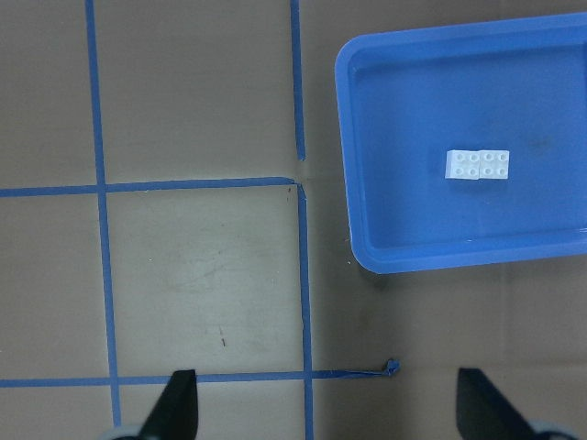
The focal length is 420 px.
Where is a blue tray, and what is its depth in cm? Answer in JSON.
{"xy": [423, 93], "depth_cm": 49.9}
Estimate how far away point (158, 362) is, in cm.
52.9
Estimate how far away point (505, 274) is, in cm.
51.3
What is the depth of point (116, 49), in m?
0.51
